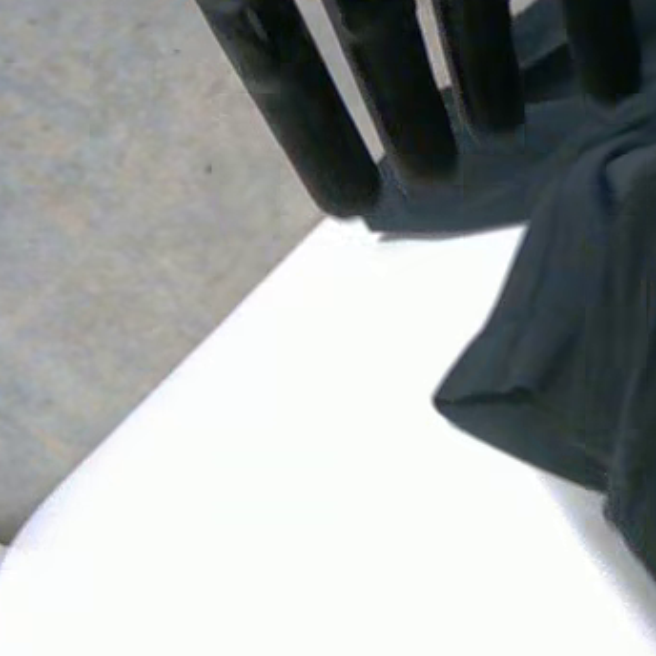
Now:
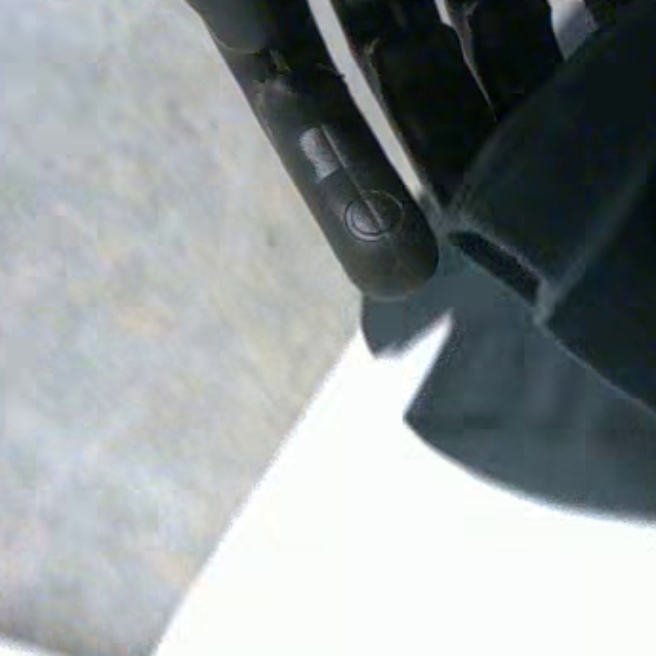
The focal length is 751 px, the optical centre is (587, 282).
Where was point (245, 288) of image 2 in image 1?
[176, 207]
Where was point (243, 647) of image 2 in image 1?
[125, 524]
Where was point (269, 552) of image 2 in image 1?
[161, 447]
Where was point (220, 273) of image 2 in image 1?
[156, 188]
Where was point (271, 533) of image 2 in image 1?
[164, 430]
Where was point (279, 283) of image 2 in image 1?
[210, 208]
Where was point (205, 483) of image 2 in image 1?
[104, 376]
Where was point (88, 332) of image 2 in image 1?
[18, 219]
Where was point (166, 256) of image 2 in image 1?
[108, 163]
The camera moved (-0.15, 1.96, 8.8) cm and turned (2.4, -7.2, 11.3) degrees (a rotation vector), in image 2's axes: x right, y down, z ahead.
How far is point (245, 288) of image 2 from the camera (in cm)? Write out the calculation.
Same point in image 1: (176, 207)
Lens distortion: small
With the camera's turn undone = (176, 207) rotated by (-2.4, 7.2, -11.3) degrees = (288, 310)
Disparity in x = 288 - 245 = 43 px
Pixels from centre = 288 - 587 = -299 px
Depth = (focal length · move right - pixels from centre · move ahead) / disparity = (751 · (-0.15) - (-299) · 8.8) / 43 = (-112.65 - (-2631.2)) / 43 = 2518.55 / 43 = 58.6 cm
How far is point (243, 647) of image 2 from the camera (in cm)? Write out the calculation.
Same point in image 1: (125, 524)
Lens distortion: small
With the camera's turn undone = (125, 524) rotated by (-2.4, 7.2, -11.3) degrees = (295, 616)
Disparity in x = 295 - 243 = 52 px
Pixels from centre = 295 - 587 = -292 px
Depth = (focal length · move right - pixels from centre · move ahead) / disparity = (751 · (-0.15) - (-292) · 8.8) / 52 = (-112.65 - (-2569.6)) / 52 = 2456.95 / 52 = 47.2 cm
